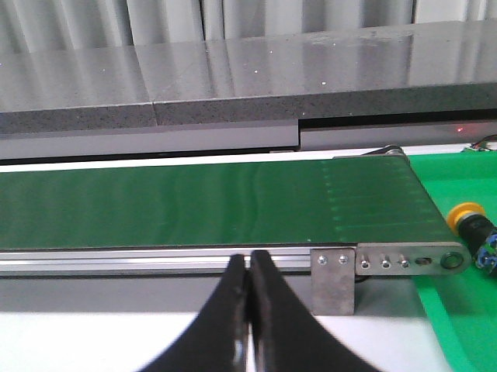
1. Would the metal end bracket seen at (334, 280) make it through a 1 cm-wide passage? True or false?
false
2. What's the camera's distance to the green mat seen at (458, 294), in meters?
0.314 m
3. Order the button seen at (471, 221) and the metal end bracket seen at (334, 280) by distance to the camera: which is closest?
the metal end bracket
